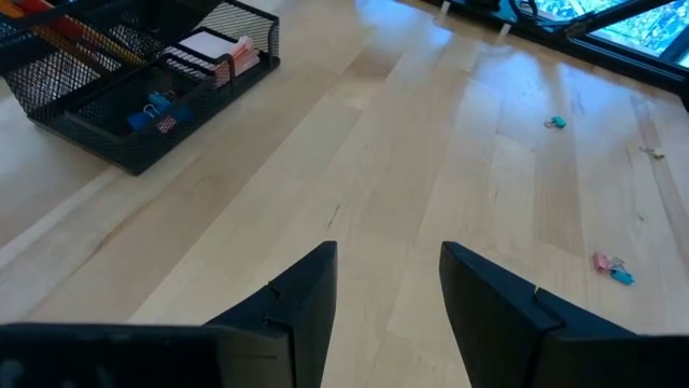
Point (502,83) is less than 11 in from camera, true? Answer yes or no.
Answer:
no
If you stretched a string from point (514,188) straight to point (544,303), how long would it be? Answer in inches.
Answer:
12.1
Is distance camera to point (514,188) smaller than 6.2 in? Answer yes or no.
Answer:
no
Farther one, point (337,357) or point (510,179)?
Answer:
point (510,179)
